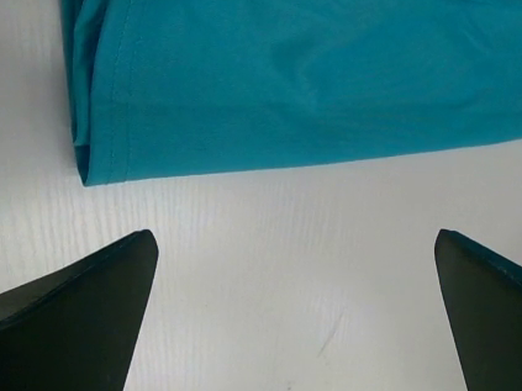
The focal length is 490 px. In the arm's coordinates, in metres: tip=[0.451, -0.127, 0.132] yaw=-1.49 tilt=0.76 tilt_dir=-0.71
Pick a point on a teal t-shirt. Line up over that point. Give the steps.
Teal t-shirt: at (333, 41)
Going straight down, the gripper lands at: (173, 152)
Error right in the picture: about 0.097 m
Error up in the picture: about 0.045 m
Picture right, in the arm's axes = (cos(yaw), sin(yaw)) = (cos(-1.49), sin(-1.49)) = (0.081, -0.997)
Picture up, in the arm's axes = (-sin(yaw), cos(yaw)) = (0.997, 0.081)
Move = error right * picture right + error up * picture up = 0.097 * (0.081, -0.997) + 0.045 * (0.997, 0.081) = (0.053, -0.093) m
Target = tip + move = (0.451, -0.127) + (0.053, -0.093) = (0.504, -0.220) m
Length of the move = sqrt(0.053^2 + (-0.093)^2) = 0.107 m
Lined up before the move (within 0.02 m)? 0.107 >= 0.02, so no
